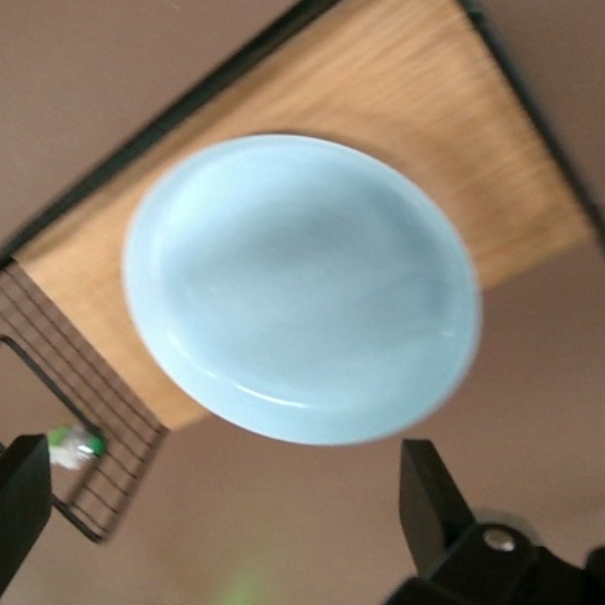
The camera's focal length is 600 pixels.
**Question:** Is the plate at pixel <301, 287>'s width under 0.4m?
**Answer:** Yes

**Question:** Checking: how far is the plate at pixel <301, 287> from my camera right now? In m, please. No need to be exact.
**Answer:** About 0.32m

